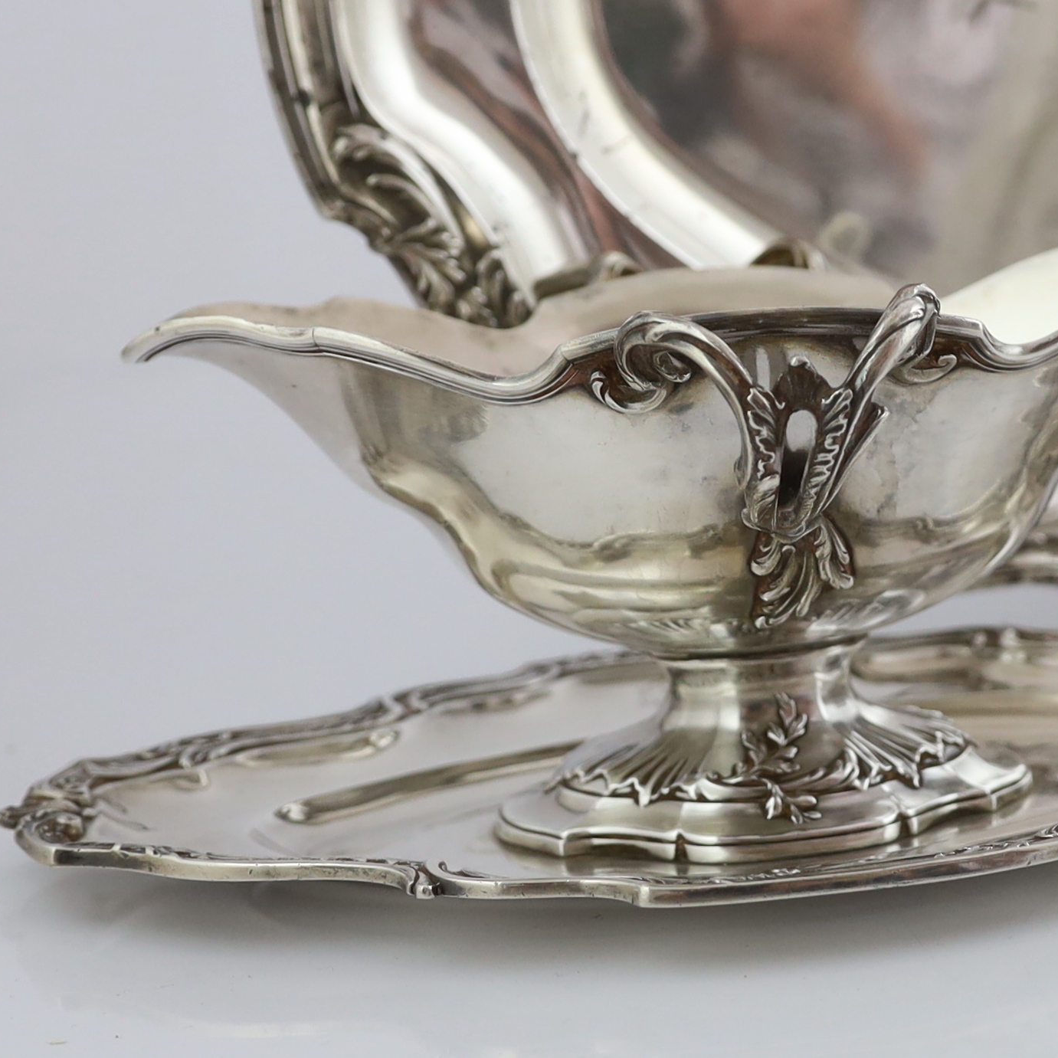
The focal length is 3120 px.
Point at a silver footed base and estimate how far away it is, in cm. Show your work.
Position in the image: (761, 771)
Edge pixels: (501, 807), (1026, 768)
Apparent size = √((1026 − 501)² + (807 − 768)²) = 526 px
Physical size ≈ 8.5 cm
Distance from the camera = focal length × physical size / apparent size = 3120 × 8.5 / 526 = 50.4 cm
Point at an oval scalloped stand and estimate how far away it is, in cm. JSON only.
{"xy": [521, 719], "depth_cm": 58.9}
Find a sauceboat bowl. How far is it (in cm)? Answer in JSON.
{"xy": [739, 499], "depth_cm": 47.6}
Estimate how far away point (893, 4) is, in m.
0.68
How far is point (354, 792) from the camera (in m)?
0.55
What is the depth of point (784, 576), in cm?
48.5
